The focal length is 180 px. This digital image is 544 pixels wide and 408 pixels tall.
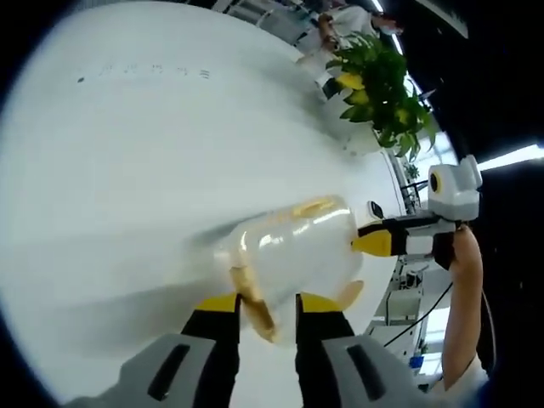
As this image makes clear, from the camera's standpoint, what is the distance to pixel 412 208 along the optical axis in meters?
2.091

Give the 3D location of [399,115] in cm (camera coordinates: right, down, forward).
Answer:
(30.0, -21.8, 28.0)

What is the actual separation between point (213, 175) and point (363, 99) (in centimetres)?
35.0

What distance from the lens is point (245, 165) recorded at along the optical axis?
8.73 inches

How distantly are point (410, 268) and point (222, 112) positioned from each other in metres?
3.962

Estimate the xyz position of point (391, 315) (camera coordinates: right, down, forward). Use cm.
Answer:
(215.6, 183.3, 217.4)

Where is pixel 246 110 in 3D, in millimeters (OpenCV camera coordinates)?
(-35, -163, 255)

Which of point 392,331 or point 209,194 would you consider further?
point 392,331

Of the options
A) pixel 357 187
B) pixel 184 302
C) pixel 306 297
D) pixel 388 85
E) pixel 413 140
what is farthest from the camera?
pixel 357 187

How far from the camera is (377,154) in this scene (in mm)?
900

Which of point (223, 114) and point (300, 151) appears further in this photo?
point (300, 151)

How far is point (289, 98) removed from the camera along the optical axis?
36.1cm

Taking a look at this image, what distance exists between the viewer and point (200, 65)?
216mm

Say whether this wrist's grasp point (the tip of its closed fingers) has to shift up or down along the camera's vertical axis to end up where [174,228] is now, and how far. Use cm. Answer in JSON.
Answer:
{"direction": "up", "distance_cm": 3.5}

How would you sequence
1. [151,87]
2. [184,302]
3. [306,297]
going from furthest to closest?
[151,87]
[184,302]
[306,297]

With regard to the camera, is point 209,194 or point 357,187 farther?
point 357,187

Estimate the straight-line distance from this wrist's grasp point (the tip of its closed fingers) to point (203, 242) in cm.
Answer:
7.5

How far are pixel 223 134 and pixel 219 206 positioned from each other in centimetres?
9.8

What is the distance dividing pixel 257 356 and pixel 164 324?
0.113m

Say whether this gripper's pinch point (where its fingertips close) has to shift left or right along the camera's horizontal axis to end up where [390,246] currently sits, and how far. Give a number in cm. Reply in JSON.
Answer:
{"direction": "right", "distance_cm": 14.0}

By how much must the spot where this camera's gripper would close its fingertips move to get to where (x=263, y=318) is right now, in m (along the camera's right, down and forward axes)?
(-0.001, 0.021, -0.020)

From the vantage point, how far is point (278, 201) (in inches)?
9.57

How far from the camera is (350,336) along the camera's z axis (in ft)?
0.194

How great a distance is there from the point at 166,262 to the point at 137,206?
0.057m

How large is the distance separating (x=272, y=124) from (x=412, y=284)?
12.105 ft

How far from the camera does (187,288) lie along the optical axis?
0.461ft

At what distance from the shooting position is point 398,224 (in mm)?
191
